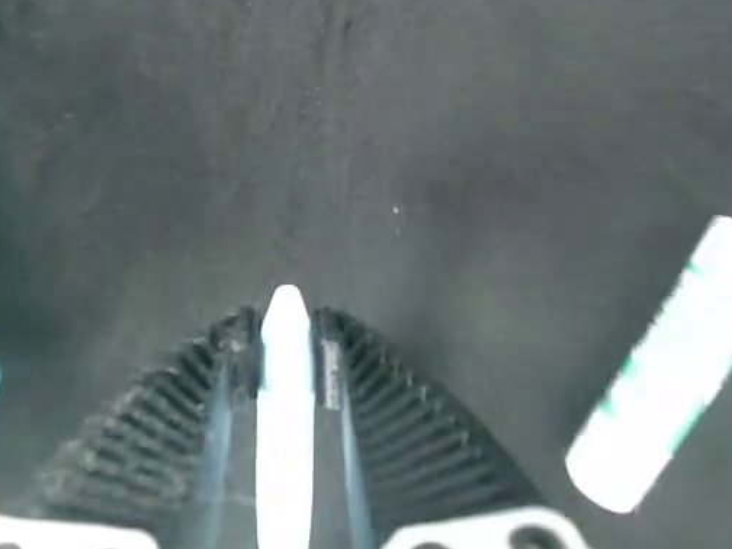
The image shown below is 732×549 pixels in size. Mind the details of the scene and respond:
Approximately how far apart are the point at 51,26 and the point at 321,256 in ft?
0.276

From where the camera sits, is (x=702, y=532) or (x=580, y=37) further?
(x=702, y=532)

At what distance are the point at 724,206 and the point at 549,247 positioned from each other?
4.3 cm

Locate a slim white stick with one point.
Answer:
[285, 424]

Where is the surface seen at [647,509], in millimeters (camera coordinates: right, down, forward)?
(85, 71, 210)

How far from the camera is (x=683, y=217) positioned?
17.1 centimetres

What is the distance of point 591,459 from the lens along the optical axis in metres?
0.191

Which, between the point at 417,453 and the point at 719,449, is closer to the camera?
the point at 417,453

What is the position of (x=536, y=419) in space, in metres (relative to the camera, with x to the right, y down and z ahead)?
(0.049, 0.041, 0.195)

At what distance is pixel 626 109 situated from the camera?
0.521 ft

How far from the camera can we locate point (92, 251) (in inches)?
6.61

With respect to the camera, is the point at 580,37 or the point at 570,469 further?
the point at 570,469

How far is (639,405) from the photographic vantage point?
17.9 cm

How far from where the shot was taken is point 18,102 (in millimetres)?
151

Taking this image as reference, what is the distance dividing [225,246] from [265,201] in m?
0.016

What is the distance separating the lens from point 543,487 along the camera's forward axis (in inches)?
8.15

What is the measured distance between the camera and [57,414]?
189 mm

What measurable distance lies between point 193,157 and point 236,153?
11mm
